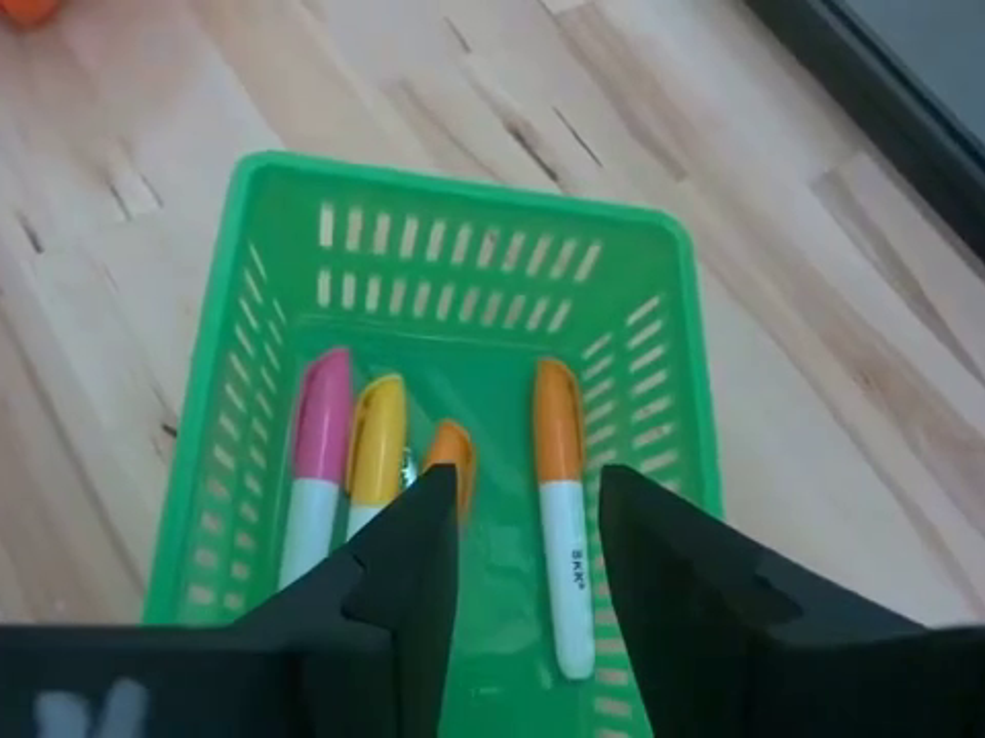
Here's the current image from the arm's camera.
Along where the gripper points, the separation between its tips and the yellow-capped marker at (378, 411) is 70 mm.
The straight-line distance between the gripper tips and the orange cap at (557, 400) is 88 mm.
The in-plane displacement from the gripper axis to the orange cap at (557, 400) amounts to 16 mm to the right and 21 mm down.
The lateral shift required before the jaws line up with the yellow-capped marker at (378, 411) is 34 mm to the left.
